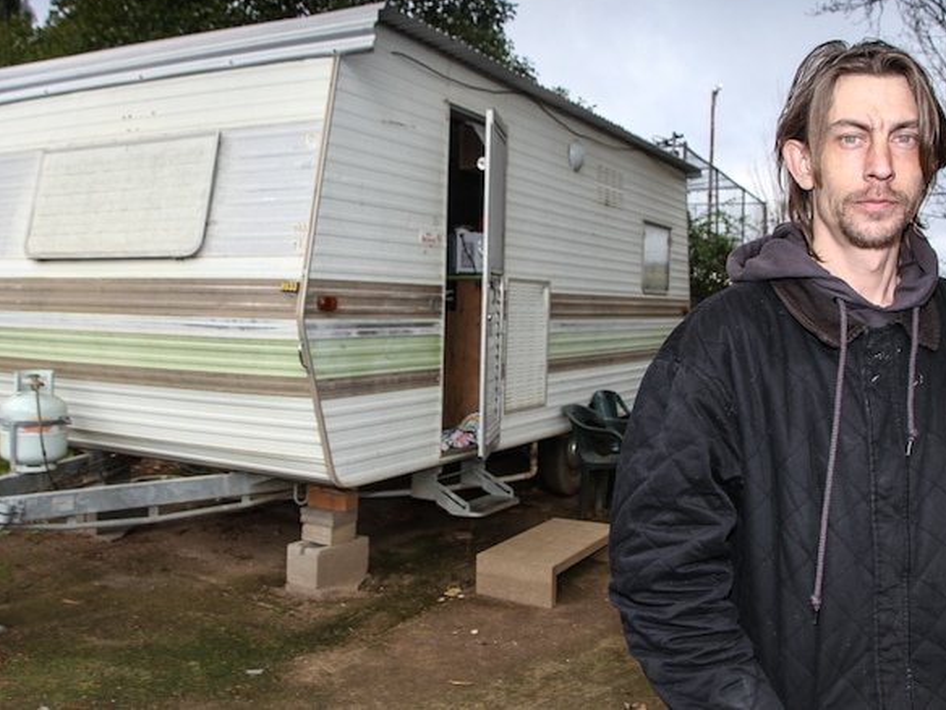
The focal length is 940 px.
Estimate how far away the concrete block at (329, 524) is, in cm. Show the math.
Endpoints: (301, 525), (357, 531)
Actual span: about 32.0 cm
Span in pixels = sqrt((357 - 301)^2 + (531 - 525)^2) = 56 px
Distance from the camera = focal length * actual span / span in pixels = 940 * 32.0 / 56 = 537.1 cm
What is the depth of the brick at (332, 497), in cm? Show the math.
Endpoints: (306, 496), (358, 503)
Actual span: about 29.7 cm
Span in pixels = sqrt((358 - 306)^2 + (503 - 496)^2) = 52 px
Distance from the camera = focal length * actual span / span in pixels = 940 * 29.7 / 52 = 536.9 cm
